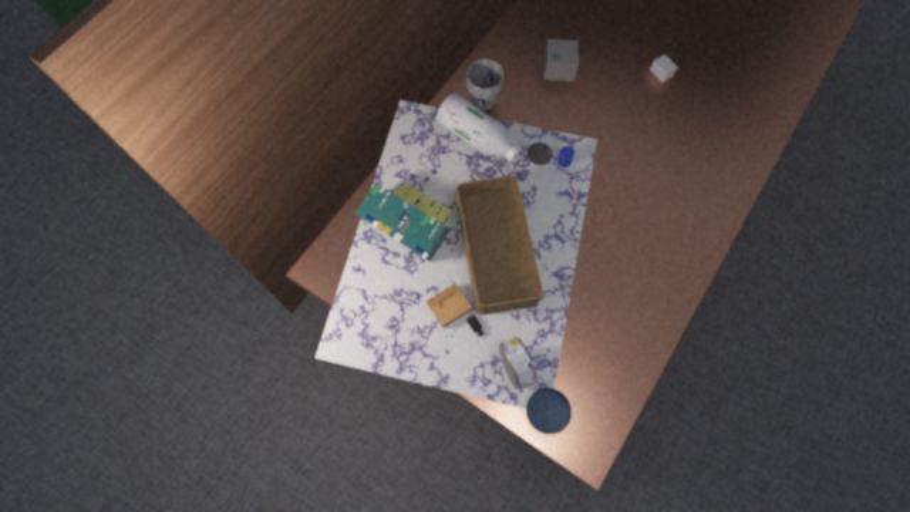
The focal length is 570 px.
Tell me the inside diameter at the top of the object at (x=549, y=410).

About 74 mm.

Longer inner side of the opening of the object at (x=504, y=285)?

About 241 mm.

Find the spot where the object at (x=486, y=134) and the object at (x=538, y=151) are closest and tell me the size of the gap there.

About 24 mm.

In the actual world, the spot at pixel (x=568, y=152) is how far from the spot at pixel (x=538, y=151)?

About 68 mm.

